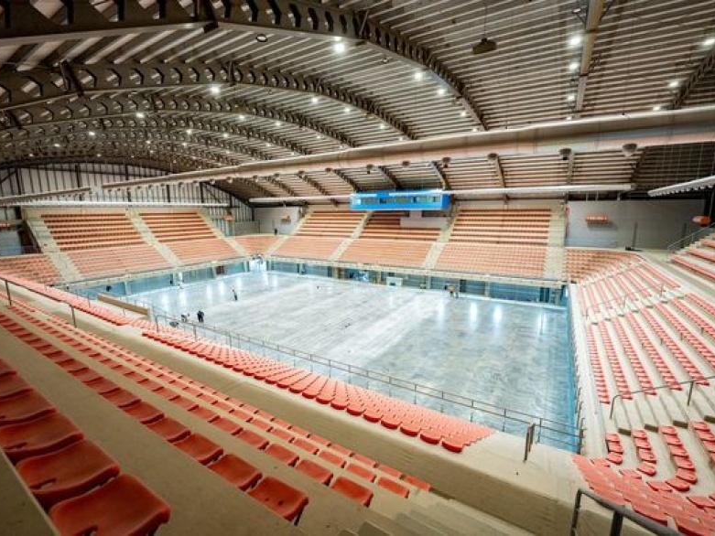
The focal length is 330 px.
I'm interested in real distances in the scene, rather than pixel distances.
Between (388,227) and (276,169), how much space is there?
20596mm

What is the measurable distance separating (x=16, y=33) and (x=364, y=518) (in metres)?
7.18

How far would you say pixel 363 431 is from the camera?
557 centimetres

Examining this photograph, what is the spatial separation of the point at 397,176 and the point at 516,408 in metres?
20.5

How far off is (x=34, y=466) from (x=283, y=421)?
3.84 metres

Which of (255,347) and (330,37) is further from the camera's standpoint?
(255,347)

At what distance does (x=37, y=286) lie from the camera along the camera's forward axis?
53.4 feet

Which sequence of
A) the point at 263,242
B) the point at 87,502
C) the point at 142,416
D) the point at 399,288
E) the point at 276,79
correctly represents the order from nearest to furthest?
the point at 87,502 < the point at 142,416 < the point at 276,79 < the point at 399,288 < the point at 263,242

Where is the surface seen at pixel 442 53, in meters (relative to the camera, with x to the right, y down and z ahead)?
(2.89, -7.30, 11.14)

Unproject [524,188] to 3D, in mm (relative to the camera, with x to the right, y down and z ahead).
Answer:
(9221, -4381, 18094)

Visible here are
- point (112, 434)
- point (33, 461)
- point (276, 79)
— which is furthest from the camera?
point (276, 79)

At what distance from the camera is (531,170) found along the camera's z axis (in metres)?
20.6

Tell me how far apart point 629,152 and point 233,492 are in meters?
9.23

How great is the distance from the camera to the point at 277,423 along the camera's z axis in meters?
5.38

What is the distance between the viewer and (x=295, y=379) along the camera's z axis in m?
8.53

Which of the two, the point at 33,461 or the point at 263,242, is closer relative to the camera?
the point at 33,461

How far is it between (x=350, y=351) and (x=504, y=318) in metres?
9.50

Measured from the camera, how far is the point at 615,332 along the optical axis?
39.4 ft

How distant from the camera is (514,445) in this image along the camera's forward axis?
19.7 ft

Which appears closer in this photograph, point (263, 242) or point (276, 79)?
point (276, 79)

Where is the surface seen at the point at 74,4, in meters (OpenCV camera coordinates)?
(-4.22, -3.93, 4.92)

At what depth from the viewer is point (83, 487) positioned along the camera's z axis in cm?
193

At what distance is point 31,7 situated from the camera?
454cm
